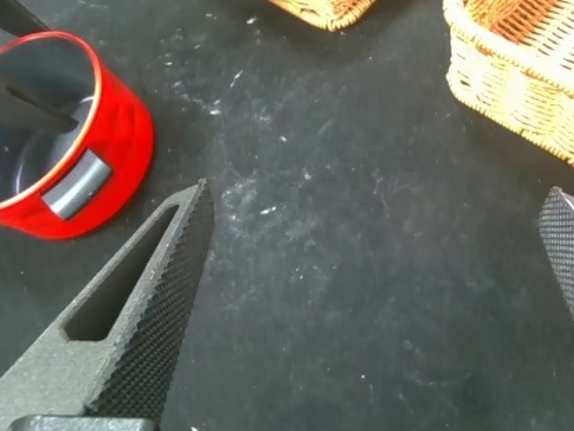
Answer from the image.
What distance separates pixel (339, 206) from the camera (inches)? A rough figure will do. 12 in
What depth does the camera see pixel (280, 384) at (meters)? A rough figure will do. 0.27 m
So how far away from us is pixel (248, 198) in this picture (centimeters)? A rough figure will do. 33 cm
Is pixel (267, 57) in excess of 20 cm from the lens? Yes
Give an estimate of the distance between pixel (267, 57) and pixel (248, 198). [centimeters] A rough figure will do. 12 cm
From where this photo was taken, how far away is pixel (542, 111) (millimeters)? 237 mm
